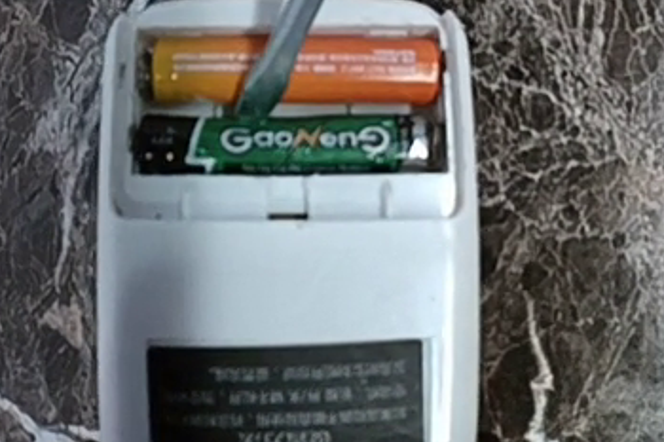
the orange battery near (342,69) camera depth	3.6 inches
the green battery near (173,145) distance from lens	3.5 inches
